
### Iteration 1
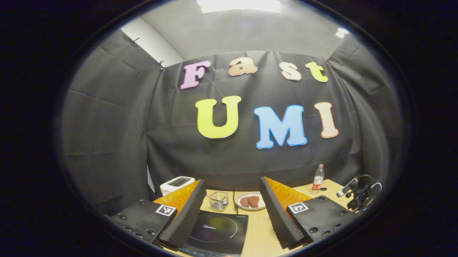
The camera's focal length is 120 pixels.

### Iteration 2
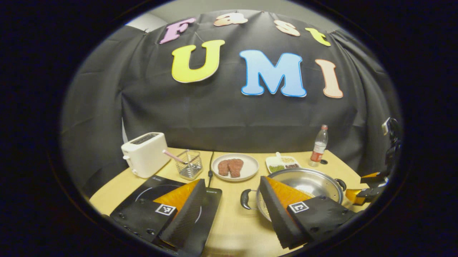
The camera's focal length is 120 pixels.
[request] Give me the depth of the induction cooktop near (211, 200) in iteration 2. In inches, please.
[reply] Roughly 10.4 inches from the viewpoint.
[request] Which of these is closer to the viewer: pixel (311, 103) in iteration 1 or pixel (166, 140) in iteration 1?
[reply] The nearer one is pixel (311, 103) in iteration 1.
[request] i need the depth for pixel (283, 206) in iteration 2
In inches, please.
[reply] 2.8 inches or so.
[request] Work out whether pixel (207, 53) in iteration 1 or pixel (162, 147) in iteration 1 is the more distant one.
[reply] Pixel (207, 53) in iteration 1 is further.
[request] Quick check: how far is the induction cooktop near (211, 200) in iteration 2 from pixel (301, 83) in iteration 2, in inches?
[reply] ~29.2 inches
